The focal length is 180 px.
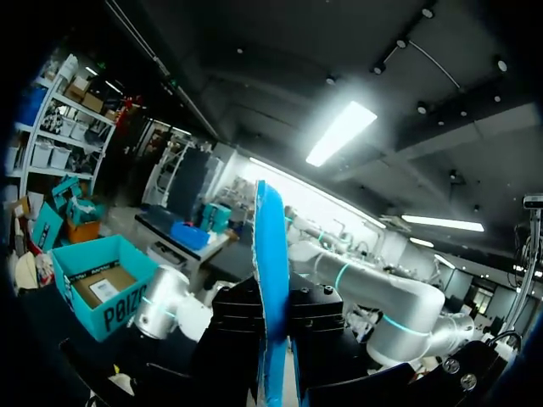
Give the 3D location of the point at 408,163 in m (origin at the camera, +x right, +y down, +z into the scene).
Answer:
(2.323, -0.847, 2.542)

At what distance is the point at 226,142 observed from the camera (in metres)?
6.135

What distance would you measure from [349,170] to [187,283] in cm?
480.8

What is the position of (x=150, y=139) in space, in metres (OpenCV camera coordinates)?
(-3.269, -1.793, 3.404)

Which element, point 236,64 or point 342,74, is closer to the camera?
point 342,74

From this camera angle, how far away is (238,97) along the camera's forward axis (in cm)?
373.6

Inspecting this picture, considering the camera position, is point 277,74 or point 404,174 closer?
point 277,74

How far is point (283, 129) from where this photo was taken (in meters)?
4.573

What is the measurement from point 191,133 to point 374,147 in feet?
17.115

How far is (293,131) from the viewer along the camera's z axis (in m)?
4.479

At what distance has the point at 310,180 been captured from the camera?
20.023ft

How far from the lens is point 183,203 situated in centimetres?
166.6

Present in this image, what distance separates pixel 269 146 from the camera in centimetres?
613.1

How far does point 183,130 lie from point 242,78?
118.08 inches

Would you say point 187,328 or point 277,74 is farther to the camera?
point 277,74

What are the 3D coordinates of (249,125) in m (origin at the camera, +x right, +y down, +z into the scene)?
(-0.961, -2.747, 5.266)

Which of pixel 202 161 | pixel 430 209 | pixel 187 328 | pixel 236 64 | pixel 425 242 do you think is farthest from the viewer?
pixel 425 242

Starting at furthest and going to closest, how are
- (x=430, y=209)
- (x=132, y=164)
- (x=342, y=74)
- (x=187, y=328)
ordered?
(x=430, y=209), (x=132, y=164), (x=342, y=74), (x=187, y=328)

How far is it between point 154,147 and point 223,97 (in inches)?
87.37

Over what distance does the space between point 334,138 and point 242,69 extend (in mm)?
1978

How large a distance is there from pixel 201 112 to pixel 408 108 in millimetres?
4631

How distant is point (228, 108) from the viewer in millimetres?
4475

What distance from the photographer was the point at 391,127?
2.320 metres
